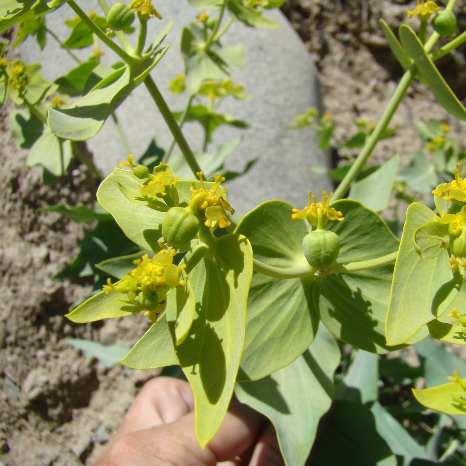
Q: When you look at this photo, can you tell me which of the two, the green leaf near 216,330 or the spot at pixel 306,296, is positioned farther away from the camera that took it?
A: Looks like the spot at pixel 306,296.
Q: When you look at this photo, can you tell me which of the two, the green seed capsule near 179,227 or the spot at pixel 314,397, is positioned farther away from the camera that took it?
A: Looks like the spot at pixel 314,397.
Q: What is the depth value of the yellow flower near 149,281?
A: Roughly 9.8 cm.
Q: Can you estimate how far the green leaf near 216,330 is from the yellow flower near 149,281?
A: roughly 1.6 cm
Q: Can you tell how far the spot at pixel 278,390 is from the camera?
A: That's 14.8 cm.
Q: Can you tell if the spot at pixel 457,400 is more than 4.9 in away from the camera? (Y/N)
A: N
